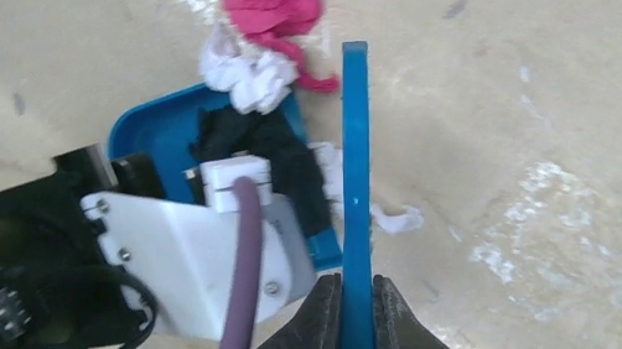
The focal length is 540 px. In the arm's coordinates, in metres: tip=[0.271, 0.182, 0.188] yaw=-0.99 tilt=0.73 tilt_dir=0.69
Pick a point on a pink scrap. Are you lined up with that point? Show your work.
Pink scrap: at (274, 6)
Where the gripper would land if it went straight down: (387, 239)
Offset right in the image ≈ -0.062 m
Offset up in the image ≈ 0.133 m
Image right, in the arm's axes = (cos(yaw), sin(yaw)) = (cos(-0.99), sin(-0.99)) = (0.549, -0.836)
Image up, in the arm's axes = (-sin(yaw), cos(yaw)) = (0.836, 0.549)
Move = offset right × image right + offset up × image up = -0.062 × (0.549, -0.836) + 0.133 × (0.836, 0.549) = (0.077, 0.125) m
New position = tip + move = (0.271, 0.182) + (0.077, 0.125) = (0.348, 0.307) m
Length of the move = √(0.077² + 0.125²) = 0.147 m
Lined up (within 0.02 m)? 0.147 ≥ 0.02, so no
